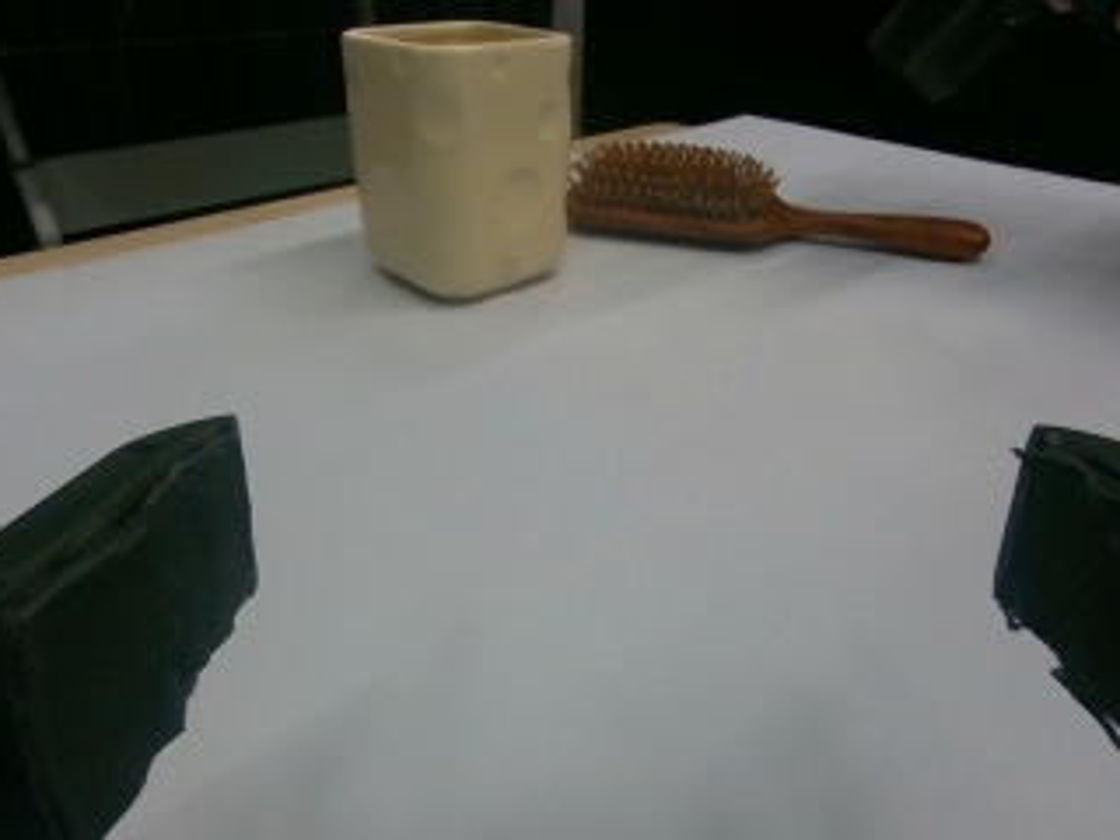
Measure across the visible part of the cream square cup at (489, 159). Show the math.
Real size ≈ 9.9 cm
Endpoints: (355, 159), (568, 159)
Size in pixels = 568 − 355 = 213 px
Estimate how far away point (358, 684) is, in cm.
17.5
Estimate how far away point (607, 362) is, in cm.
30.9
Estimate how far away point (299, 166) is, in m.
1.786
